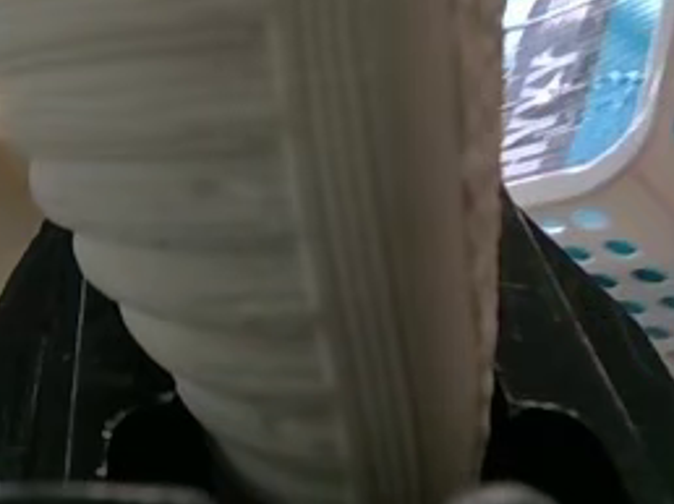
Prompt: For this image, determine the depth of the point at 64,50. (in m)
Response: 0.063 meters

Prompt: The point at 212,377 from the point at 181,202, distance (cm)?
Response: 1.1 centimeters

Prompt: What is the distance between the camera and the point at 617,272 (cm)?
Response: 32.2 centimeters

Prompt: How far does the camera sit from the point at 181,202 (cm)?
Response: 6.3 centimeters

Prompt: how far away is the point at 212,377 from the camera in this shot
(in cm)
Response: 6.4 centimeters

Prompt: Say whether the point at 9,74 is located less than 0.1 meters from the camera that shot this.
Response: yes

